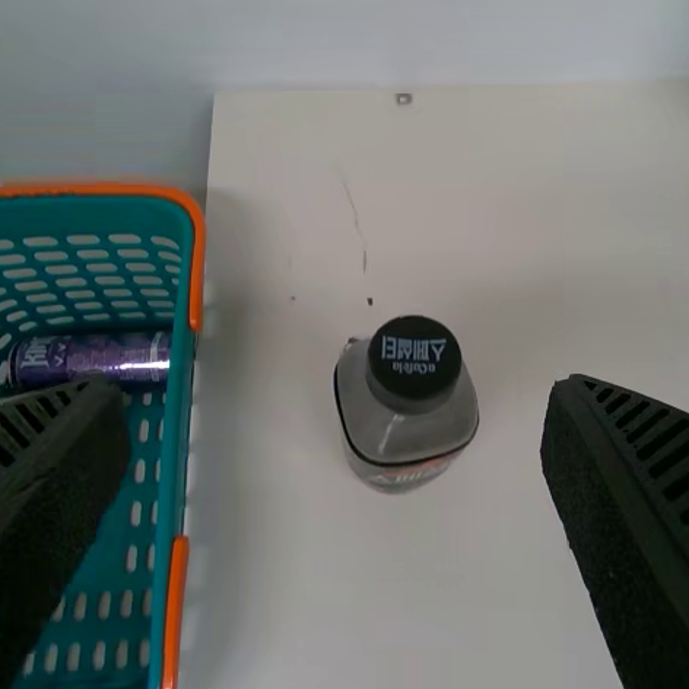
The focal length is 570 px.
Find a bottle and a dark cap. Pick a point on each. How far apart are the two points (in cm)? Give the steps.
Bottle: pixel (403, 390), depth ~ 22.6 cm
Dark cap: pixel (413, 353), depth ~ 23.2 cm
Gap in the image plane ~ 1.5 cm
Depth gap = 23.2 - 22.6 = 0.6 cm
Straight-line distance = sqrt(gap in the image plane**2 + depth gap**2) = sqrt(1.5**2 + 0.6**2) = 1.6 cm
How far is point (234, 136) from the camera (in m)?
0.49
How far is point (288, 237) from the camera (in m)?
0.45
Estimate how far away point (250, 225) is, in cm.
45.3
